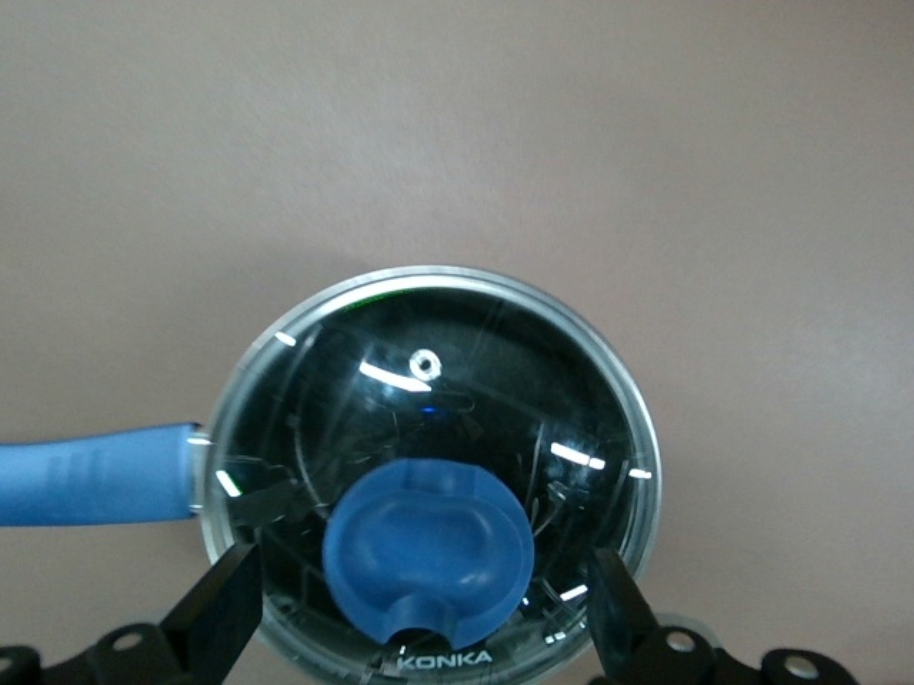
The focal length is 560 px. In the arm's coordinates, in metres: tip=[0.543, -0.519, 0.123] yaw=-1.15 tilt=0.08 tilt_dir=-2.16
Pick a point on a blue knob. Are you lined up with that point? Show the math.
Blue knob: pixel (430, 550)
Going straight down, the gripper lands at: (426, 557)
Gap right in the picture ≈ 0.001 m
Gap up in the picture ≈ 0.003 m
Picture right, in the arm's axes = (cos(yaw), sin(yaw)) = (cos(-1.15), sin(-1.15)) = (0.408, -0.913)
Picture up, in the arm's axes = (-sin(yaw), cos(yaw)) = (0.913, 0.408)
Move = gap right × picture right + gap up × picture up = 0.001 × (0.408, -0.913) + 0.003 × (0.913, 0.408) = (0.003, 0.000) m
Target = tip + move = (0.543, -0.519) + (0.003, 0.000) = (0.546, -0.519) m
Distance to move = √(0.003² + 0.000²) = 0.003 m
Lined up (within 0.02 m)? 0.003 < 0.02, so yes
